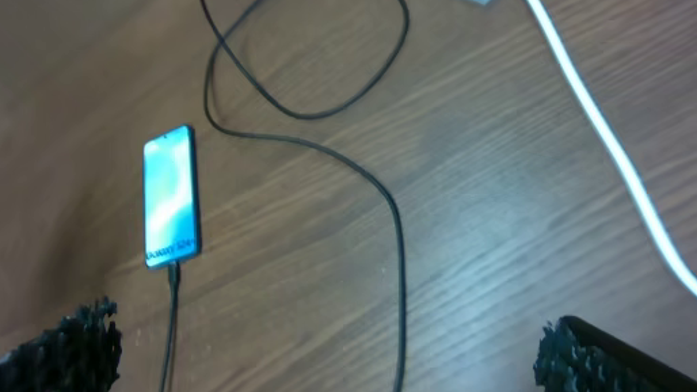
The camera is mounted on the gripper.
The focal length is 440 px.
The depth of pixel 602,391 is 0.081 m.
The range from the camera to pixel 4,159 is 0.674 m.
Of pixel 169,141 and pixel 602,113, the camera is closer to pixel 602,113.
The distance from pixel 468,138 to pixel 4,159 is 0.709 m.
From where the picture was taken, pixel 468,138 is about 0.381 m away.
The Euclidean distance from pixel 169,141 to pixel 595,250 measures 0.452 m.
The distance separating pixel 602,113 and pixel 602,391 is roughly 0.319 m.
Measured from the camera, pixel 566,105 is 0.355 m away.
